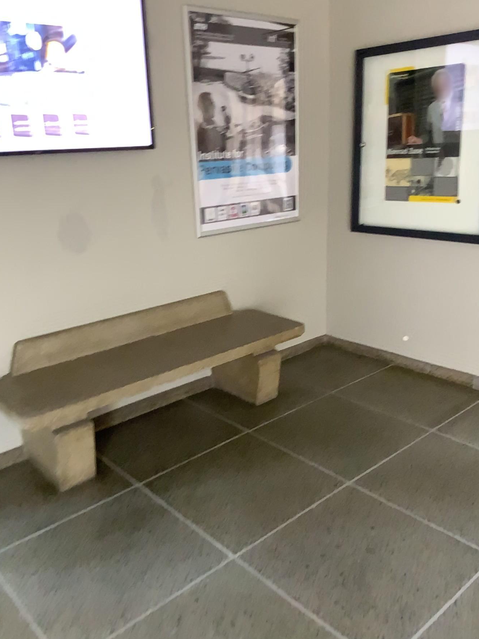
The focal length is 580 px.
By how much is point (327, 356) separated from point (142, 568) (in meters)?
2.29

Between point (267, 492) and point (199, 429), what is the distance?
0.67 meters

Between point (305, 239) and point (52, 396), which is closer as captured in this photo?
point (52, 396)

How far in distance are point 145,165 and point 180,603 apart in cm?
215

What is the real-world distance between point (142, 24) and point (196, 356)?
169 centimetres

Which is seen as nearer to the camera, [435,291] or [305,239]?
[435,291]

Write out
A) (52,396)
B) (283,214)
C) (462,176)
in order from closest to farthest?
(52,396), (462,176), (283,214)

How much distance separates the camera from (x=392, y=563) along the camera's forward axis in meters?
2.11

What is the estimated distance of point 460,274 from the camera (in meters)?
3.49

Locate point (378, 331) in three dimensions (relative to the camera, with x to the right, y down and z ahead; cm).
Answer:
(97, 9, 403)

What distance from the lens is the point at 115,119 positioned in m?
2.89

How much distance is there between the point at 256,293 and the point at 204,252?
54 centimetres

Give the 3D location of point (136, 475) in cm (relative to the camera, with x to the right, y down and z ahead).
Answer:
(-48, 73, 272)

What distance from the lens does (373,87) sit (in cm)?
361

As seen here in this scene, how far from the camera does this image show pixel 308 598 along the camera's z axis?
1970mm

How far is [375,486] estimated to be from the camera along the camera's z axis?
2.57 meters

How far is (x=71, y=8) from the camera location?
263cm

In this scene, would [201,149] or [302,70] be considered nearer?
[201,149]

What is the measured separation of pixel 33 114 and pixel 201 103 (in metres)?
1.01

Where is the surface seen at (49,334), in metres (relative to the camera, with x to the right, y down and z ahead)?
(-0.96, 0.08, 2.94)

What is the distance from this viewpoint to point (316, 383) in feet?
12.0

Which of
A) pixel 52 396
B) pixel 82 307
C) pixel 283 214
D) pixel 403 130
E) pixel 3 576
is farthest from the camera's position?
pixel 283 214

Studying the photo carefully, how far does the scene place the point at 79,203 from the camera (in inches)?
115
